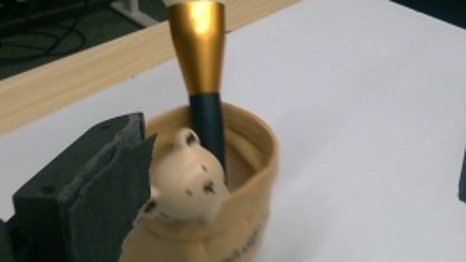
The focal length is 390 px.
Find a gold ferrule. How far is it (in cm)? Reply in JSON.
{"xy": [196, 15], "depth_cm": 19.5}
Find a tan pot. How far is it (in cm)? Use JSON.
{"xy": [185, 257], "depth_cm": 17.1}
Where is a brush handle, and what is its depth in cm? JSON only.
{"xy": [205, 104], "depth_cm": 19.8}
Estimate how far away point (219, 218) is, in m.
0.166
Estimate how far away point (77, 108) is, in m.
0.320
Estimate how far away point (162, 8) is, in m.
1.988
